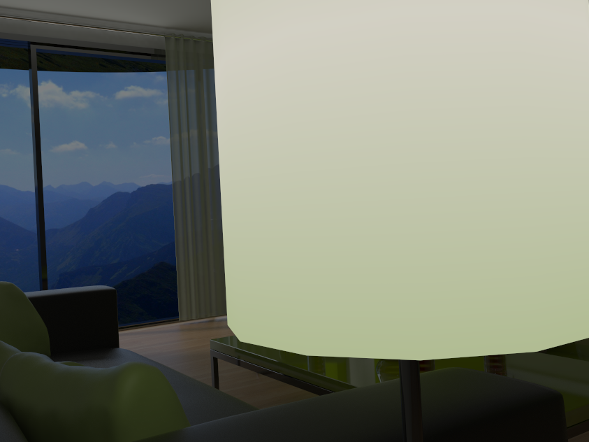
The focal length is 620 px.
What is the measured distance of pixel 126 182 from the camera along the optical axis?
11282 millimetres

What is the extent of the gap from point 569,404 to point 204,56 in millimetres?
4639

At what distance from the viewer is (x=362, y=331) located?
37 cm

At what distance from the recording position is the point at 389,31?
35 centimetres

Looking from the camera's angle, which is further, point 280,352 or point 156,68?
point 156,68

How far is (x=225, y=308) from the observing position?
5.75 m

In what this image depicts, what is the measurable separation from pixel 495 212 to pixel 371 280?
0.08 meters

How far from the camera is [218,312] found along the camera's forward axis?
5685 millimetres

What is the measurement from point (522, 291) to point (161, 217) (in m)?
11.3

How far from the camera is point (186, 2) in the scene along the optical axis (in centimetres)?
483

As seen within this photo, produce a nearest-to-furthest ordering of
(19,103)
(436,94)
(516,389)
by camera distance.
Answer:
(436,94), (516,389), (19,103)

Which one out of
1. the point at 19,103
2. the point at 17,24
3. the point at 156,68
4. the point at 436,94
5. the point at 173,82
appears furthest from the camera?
the point at 156,68

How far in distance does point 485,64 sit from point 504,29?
2 cm

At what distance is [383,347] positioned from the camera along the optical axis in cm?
36

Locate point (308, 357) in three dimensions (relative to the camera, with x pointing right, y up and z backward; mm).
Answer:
(56, -553, -2522)

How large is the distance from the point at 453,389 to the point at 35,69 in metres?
4.86

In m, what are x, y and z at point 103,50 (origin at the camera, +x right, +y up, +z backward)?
(-1.65, 1.48, -5.30)

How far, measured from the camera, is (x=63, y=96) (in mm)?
10949

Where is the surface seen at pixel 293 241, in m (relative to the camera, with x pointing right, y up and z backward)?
(0.00, -0.01, -0.38)

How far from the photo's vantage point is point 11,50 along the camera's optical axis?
10.6 m

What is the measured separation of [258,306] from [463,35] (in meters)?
0.21

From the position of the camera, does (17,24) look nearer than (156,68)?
Yes

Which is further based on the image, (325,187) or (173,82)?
(173,82)
